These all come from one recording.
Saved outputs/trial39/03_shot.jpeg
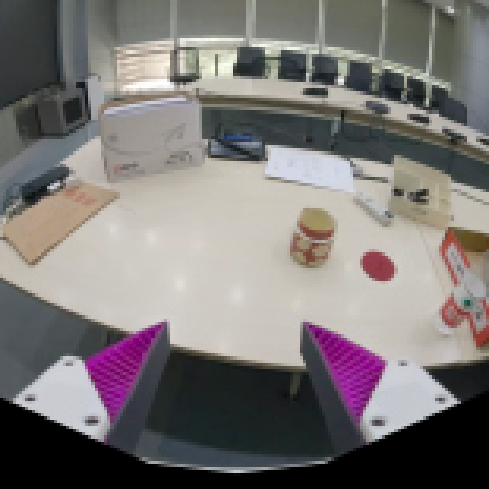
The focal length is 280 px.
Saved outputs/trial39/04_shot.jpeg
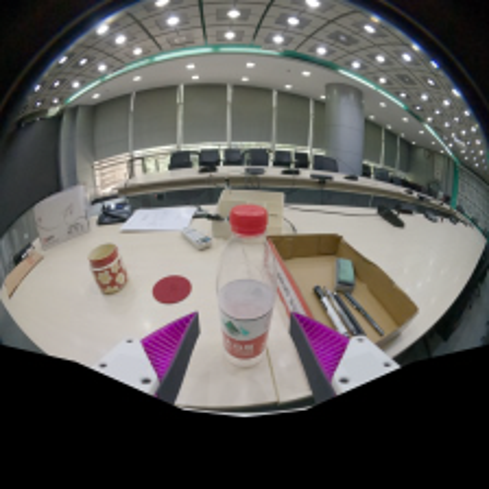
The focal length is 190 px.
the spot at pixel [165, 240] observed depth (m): 0.577
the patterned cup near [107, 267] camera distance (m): 0.324
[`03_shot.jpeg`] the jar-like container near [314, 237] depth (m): 0.516
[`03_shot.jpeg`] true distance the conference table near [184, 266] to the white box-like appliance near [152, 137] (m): 0.435
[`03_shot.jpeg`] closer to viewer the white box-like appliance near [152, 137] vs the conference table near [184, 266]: conference table
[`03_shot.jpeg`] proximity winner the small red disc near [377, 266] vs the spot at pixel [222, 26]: small red disc near [377, 266]
